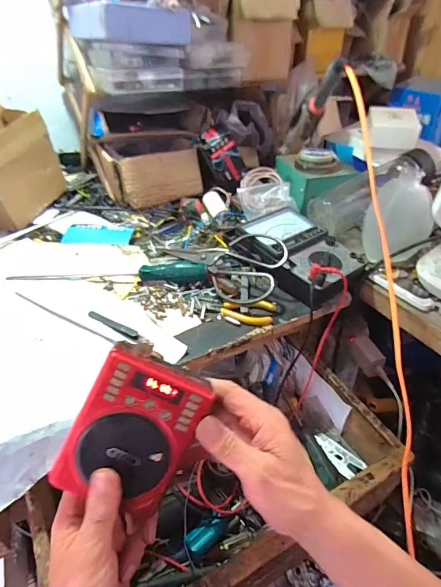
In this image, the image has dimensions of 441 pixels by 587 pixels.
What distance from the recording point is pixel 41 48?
2.497 ft

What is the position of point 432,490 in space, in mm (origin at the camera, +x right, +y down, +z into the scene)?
(378, 351, 673)

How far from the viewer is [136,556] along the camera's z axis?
31.8 centimetres

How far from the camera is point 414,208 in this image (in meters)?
0.523

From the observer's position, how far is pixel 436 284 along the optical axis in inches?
18.11

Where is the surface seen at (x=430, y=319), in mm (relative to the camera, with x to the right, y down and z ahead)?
(261, 33, 471)

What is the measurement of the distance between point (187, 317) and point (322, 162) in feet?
1.202

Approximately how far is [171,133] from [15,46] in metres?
0.356

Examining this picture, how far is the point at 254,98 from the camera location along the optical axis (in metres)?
0.786

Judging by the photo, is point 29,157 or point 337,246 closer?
point 337,246

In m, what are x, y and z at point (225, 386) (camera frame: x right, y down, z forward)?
(0.004, 0.079, 0.323)

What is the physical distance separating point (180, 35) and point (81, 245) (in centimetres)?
34.3

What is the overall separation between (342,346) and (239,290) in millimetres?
232

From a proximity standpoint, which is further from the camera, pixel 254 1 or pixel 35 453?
pixel 254 1

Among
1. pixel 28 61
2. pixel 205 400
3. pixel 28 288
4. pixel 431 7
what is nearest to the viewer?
pixel 205 400

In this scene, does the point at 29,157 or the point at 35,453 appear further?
the point at 29,157

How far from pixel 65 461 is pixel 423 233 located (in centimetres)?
52.4

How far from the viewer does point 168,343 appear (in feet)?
1.457

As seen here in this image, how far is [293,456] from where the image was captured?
0.294 meters

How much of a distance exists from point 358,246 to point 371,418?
0.263m

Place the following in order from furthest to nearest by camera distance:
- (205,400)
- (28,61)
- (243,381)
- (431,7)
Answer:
1. (431,7)
2. (28,61)
3. (243,381)
4. (205,400)

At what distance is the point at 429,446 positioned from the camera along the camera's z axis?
0.693 m

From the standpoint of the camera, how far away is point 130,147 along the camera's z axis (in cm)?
71.4
